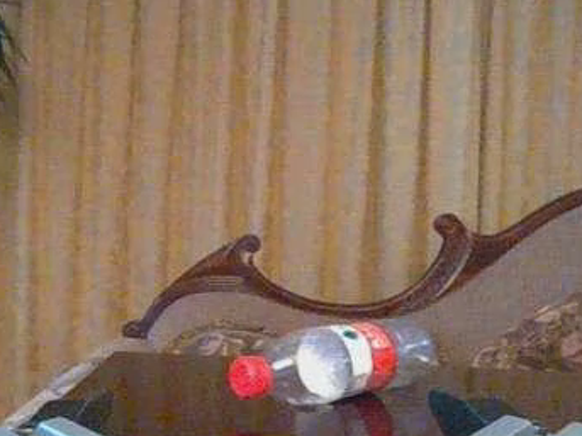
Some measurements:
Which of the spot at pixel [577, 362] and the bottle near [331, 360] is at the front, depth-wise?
the bottle near [331, 360]
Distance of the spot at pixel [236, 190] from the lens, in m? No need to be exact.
About 2.40 meters.
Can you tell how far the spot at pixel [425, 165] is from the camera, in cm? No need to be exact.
Looks like 240 centimeters.
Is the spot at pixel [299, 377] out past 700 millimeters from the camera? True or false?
False.
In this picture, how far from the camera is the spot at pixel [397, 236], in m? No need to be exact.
Estimated at 2.39 meters.
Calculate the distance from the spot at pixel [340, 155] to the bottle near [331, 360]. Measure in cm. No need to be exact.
Best guess: 189 centimeters.
